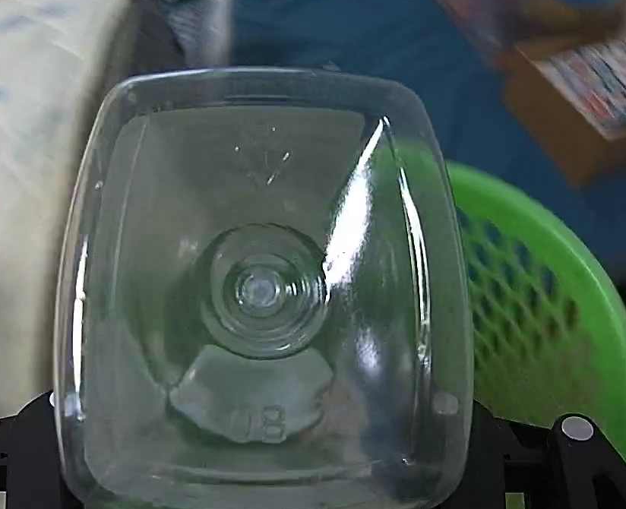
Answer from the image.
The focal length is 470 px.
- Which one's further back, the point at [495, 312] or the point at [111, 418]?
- the point at [495, 312]
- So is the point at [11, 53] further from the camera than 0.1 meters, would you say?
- yes
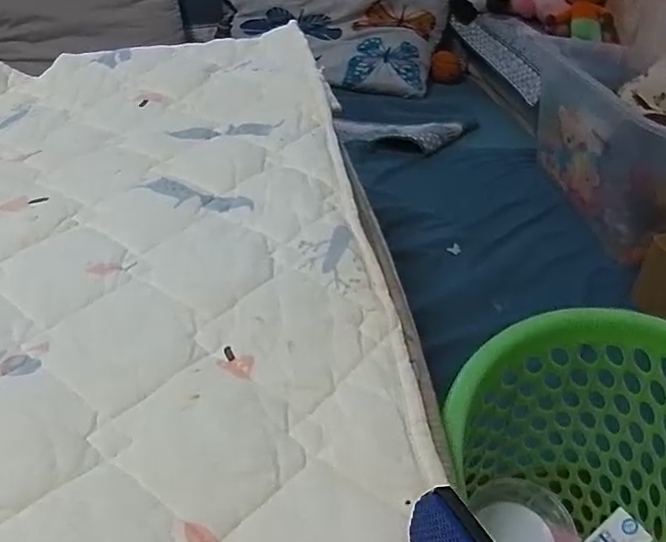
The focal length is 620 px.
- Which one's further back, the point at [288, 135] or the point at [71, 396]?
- the point at [288, 135]
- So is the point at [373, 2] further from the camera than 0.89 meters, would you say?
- yes
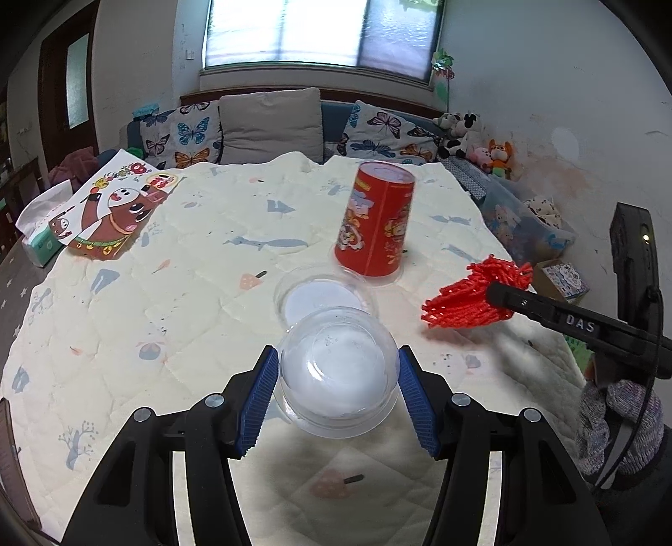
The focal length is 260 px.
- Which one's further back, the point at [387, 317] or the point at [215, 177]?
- the point at [215, 177]
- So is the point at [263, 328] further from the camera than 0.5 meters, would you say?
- no
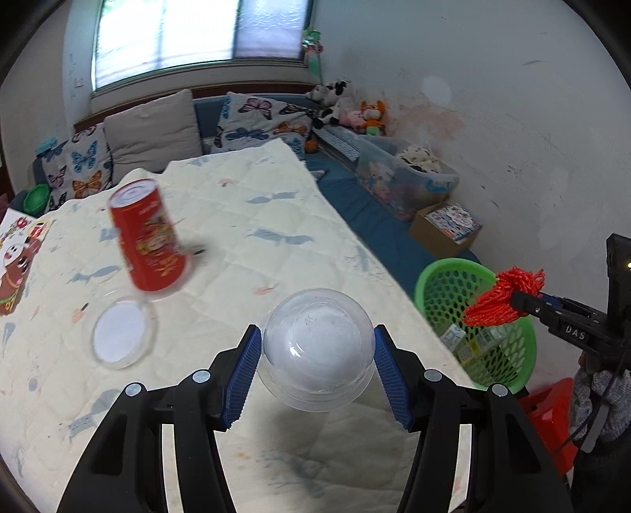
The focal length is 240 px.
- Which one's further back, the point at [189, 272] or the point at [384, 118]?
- the point at [384, 118]
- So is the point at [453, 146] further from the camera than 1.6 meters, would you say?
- no
